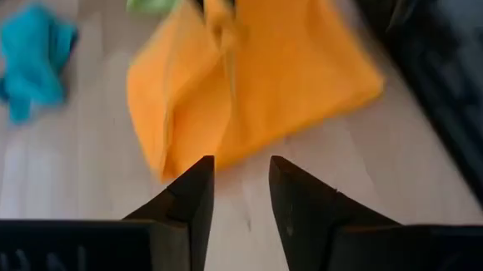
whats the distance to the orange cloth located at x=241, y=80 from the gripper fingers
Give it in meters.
Around 0.151 m, I'd say.
